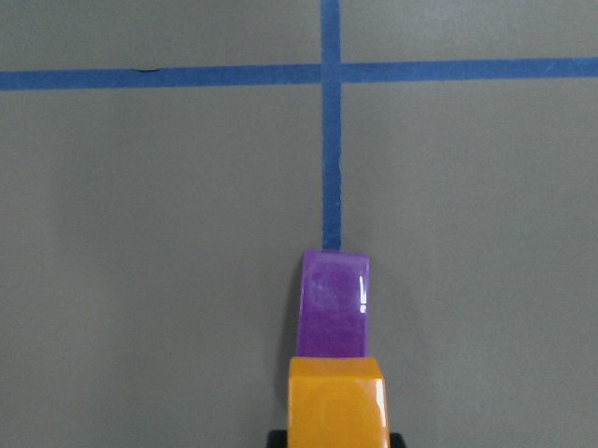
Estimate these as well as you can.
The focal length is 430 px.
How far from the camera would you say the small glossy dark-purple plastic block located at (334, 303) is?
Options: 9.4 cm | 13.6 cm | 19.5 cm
19.5 cm
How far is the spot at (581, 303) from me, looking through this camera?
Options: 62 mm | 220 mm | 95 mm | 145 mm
220 mm
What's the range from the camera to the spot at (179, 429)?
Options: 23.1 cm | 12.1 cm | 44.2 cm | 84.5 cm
23.1 cm
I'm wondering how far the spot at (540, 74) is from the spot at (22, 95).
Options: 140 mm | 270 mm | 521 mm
270 mm
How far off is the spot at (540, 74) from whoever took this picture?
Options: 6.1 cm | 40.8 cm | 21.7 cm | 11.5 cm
21.7 cm
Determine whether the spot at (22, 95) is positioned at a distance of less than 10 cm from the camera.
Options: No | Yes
No
